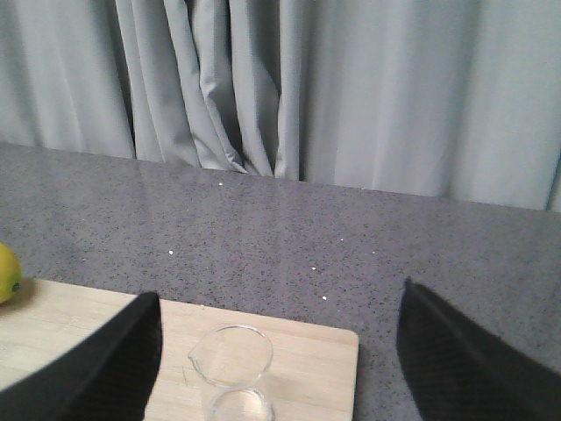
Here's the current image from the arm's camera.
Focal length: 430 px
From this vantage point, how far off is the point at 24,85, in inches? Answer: 29.8
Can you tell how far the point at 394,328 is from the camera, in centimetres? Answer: 39.2
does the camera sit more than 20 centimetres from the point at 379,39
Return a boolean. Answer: True
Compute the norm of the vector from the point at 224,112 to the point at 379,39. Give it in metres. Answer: 0.241
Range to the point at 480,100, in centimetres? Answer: 57.1
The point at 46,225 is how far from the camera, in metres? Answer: 0.545
